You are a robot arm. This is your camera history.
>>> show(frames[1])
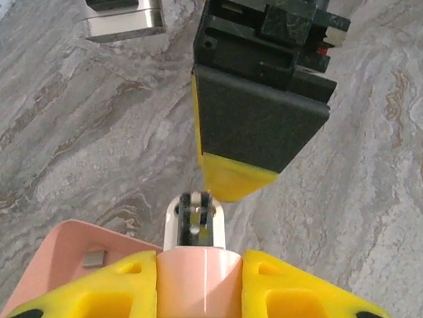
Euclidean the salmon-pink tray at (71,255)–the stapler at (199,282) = 249mm
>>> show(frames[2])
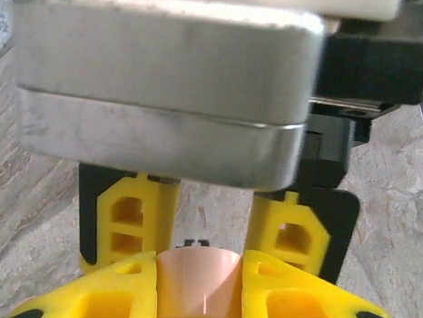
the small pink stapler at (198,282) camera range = 74mm
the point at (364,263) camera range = 270mm
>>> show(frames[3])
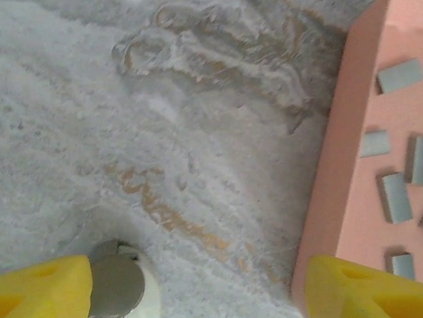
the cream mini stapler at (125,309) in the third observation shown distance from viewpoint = 145mm
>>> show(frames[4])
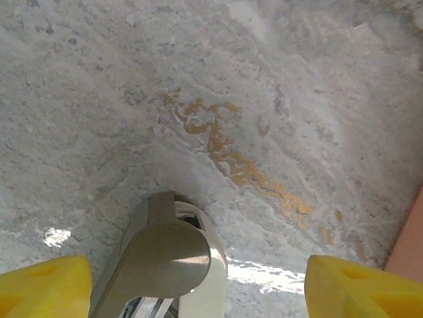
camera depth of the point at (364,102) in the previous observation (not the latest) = 153mm
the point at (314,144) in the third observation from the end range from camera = 102mm
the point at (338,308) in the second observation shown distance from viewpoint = 65mm
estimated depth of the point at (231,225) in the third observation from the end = 319mm
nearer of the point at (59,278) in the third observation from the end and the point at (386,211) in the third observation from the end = the point at (386,211) in the third observation from the end
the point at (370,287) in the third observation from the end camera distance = 259mm
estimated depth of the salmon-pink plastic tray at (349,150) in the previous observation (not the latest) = 157mm
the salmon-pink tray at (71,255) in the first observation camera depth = 292mm
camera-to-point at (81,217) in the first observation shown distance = 329mm
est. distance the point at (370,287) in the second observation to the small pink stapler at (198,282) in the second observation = 227mm
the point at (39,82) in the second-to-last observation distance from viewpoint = 164mm
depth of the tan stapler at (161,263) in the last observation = 108mm
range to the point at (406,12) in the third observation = 190mm
